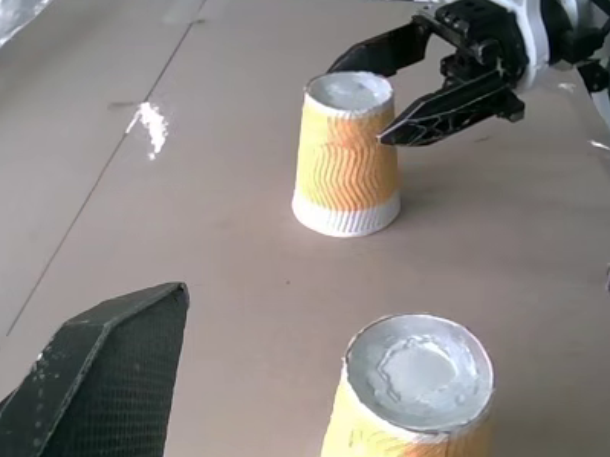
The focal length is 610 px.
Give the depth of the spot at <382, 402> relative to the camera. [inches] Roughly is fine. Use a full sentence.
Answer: The spot at <382, 402> has a depth from the camera of 8 in.
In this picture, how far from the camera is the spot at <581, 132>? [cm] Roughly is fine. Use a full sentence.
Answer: The spot at <581, 132> has a depth from the camera of 48 cm.
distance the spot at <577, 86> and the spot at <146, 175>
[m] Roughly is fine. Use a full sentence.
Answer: The distance from the spot at <577, 86> to the spot at <146, 175> is 0.39 m.
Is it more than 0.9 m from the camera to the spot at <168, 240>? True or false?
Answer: false
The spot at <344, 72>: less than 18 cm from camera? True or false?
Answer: false
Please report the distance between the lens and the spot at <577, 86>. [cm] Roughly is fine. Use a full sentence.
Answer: The estimated depth of the spot at <577, 86> from the camera is 54 cm.
